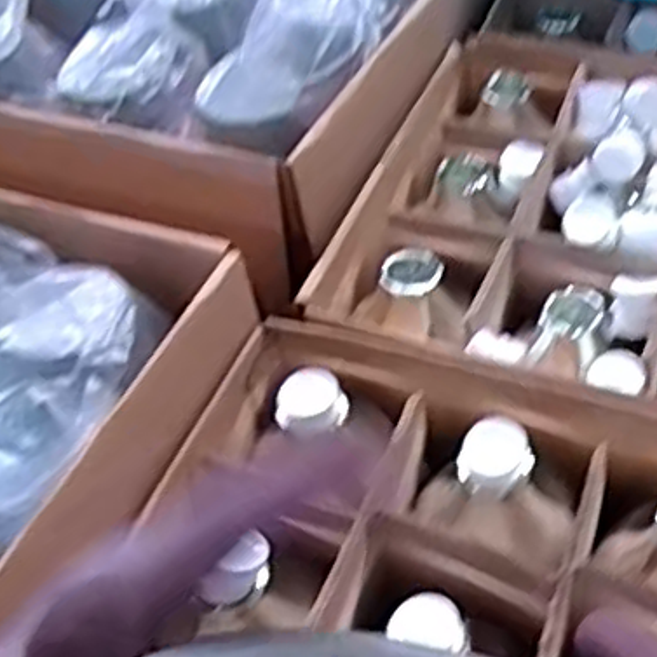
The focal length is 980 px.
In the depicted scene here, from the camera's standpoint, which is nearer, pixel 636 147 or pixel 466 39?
pixel 636 147

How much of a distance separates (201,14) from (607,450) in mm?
625

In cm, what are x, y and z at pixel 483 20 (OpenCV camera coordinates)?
(17.6, -34.7, 111.0)

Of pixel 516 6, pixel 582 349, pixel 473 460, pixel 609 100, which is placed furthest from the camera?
pixel 516 6

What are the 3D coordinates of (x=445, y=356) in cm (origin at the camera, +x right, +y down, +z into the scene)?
(9.5, 2.3, 78.7)

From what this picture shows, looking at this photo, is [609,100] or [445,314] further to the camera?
[609,100]

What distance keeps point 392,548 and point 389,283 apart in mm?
263

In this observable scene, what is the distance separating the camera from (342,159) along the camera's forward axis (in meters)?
0.93

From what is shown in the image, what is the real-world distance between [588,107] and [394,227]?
0.24 metres

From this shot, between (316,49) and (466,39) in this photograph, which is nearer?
(316,49)

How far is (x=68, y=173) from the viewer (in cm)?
106.4

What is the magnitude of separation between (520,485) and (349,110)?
409 millimetres

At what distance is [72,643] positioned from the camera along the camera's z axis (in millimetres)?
213

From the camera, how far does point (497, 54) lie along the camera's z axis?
1.08 meters

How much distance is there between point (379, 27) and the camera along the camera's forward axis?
975mm

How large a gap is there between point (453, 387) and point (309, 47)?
1.121 feet

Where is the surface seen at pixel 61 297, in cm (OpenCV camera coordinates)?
(-20.0, -2.3, 78.0)

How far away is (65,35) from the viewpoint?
1.10 m

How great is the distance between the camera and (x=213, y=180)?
0.97 metres

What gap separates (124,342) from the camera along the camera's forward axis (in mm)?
744

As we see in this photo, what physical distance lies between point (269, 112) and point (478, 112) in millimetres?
244

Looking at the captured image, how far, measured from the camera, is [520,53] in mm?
1085

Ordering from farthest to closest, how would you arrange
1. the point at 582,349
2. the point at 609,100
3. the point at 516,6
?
the point at 516,6, the point at 609,100, the point at 582,349
